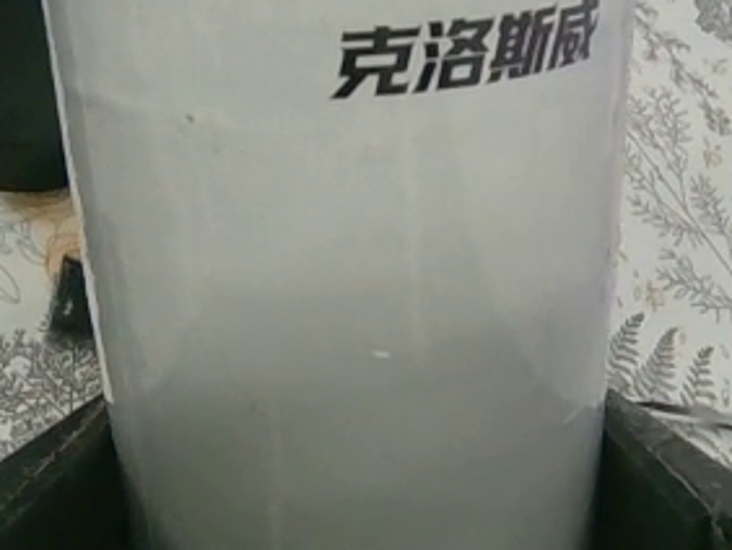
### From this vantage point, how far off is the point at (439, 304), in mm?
Maybe 94 millimetres.

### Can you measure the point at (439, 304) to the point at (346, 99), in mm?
They're about 21 millimetres apart.

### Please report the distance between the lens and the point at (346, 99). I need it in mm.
Approximately 86 millimetres.

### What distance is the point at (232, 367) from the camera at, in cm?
I'd say 9.7 centimetres.

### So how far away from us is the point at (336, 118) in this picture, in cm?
8.6 centimetres from the camera.

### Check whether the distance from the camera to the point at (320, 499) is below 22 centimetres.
yes

